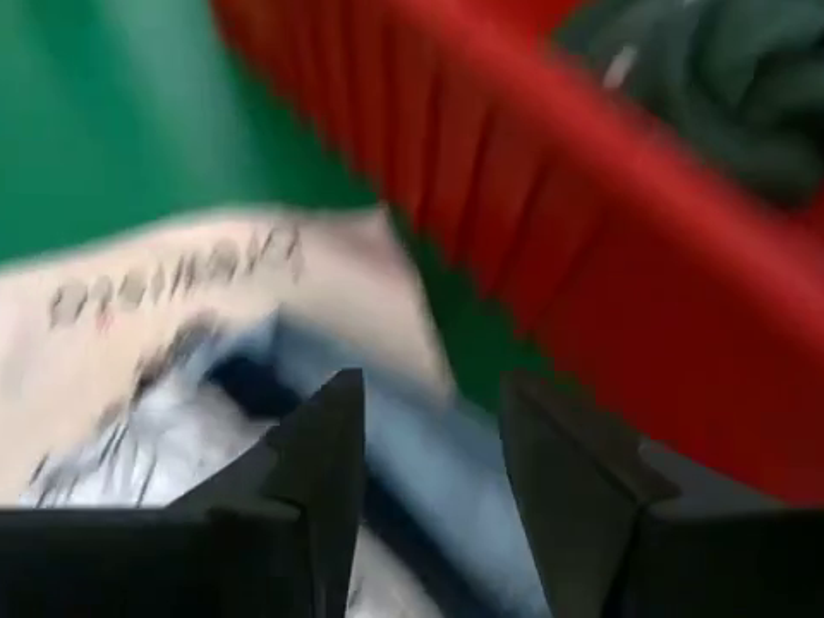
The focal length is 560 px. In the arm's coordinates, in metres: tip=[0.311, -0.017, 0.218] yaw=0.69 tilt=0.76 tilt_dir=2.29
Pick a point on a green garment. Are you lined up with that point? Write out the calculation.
Green garment: pixel (781, 79)
Spot straight below the gripper: (404, 487)
Gap right in the picture ≈ 0.200 m
Gap up in the picture ≈ 0.198 m
Picture right, in the arm's axes = (cos(yaw), sin(yaw)) = (cos(0.69), sin(0.69)) = (0.771, 0.637)
Picture up, in the arm's axes = (-sin(yaw), cos(yaw)) = (-0.637, 0.771)
Move = gap right × picture right + gap up × picture up = 0.200 × (0.771, 0.637) + 0.198 × (-0.637, 0.771) = (0.028, 0.280) m
Target = tip + move = (0.311, -0.017) + (0.028, 0.280) = (0.339, 0.263) m
Length of the move = √(0.028² + 0.280²) = 0.281 m
Lined up (within 0.02 m)? 0.281 ≥ 0.02, so no
